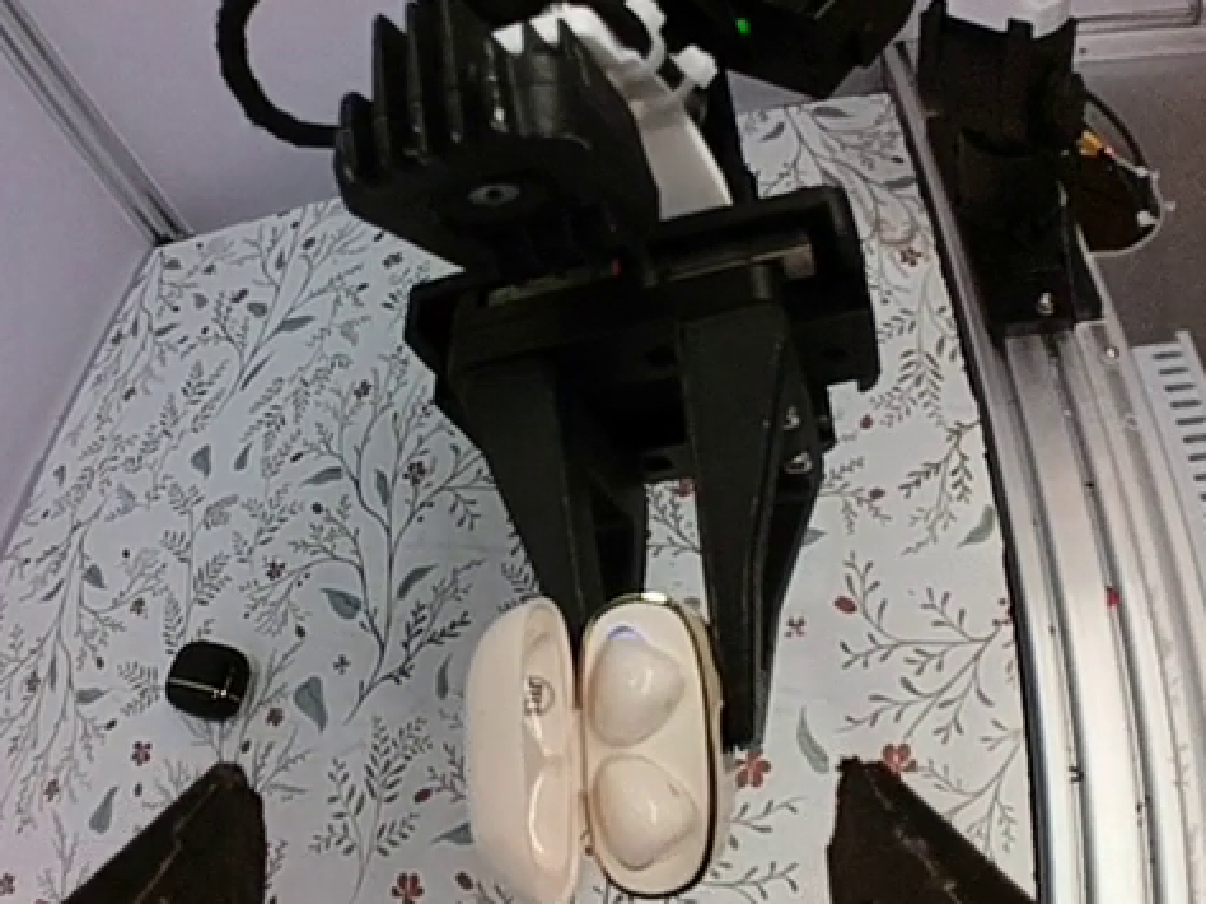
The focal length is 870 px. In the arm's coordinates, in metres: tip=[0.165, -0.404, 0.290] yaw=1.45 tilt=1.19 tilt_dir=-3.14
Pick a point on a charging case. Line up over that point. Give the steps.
Charging case: pixel (599, 755)
Going straight down, the gripper lands at: (630, 866)
Gap right in the picture ≈ -0.003 m
Gap up in the picture ≈ 0.019 m
Picture right, in the arm's axes = (cos(yaw), sin(yaw)) = (cos(1.45), sin(1.45)) = (0.121, 0.993)
Picture up, in the arm's axes = (-sin(yaw), cos(yaw)) = (-0.993, 0.121)
Move = gap right * picture right + gap up * picture up = -0.003 * (0.121, 0.993) + 0.019 * (-0.993, 0.121) = (-0.019, -0.001) m
Goal = tip + move = (0.165, -0.404) + (-0.019, -0.001) = (0.146, -0.405) m
Length of the move = sqrt((-0.019)^2 + (-0.001)^2) = 0.019 m
Lined up before moving (within 0.02 m)? 0.019 < 0.02, so yes
